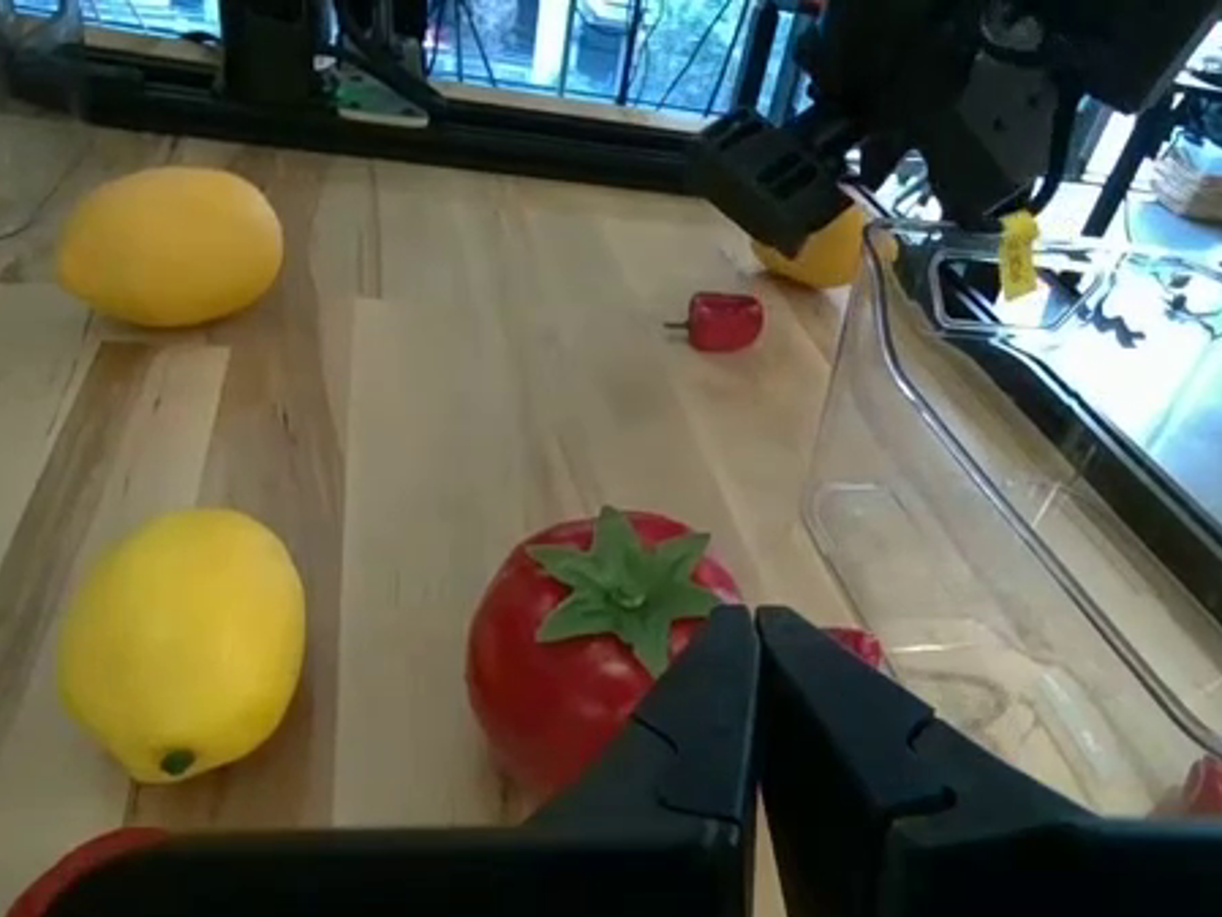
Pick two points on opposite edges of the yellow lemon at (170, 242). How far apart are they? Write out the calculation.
Real size ≈ 5.7 cm
Edges: (170, 167), (170, 325)
Apparent size = 325 − 167 = 158 px
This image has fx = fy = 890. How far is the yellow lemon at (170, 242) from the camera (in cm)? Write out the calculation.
Depth = focal length × real size ÷ apparent size = 890 × 5.7 ÷ 158 = 32.1 cm
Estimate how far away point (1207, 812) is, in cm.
24.3
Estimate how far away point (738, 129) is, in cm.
35.4
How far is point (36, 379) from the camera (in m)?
0.302
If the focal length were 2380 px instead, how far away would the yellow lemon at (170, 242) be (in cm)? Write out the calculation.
Depth = focal length × real size ÷ apparent size = 2380 × 5.7 ÷ 158 = 85.9 cm
